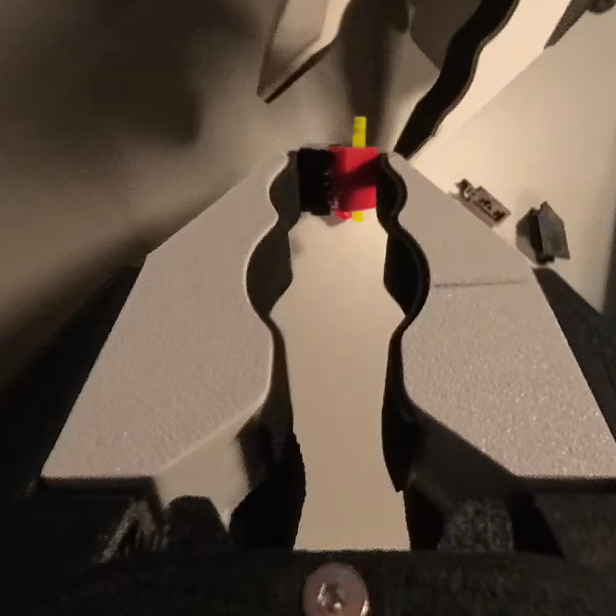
How far is the surface at [282, 536] from the surface at [407, 501]?
(1) 0.8 inches
(2) 1.6 inches
2
How far is the surface at [70, 301] from the surface at [384, 132]?
(1) 4.6 inches
(2) 7.7 inches
1
How far is the surface at [232, 274] from the surface at [88, 467]?
(1) 0.9 inches
(2) 1.4 inches
2
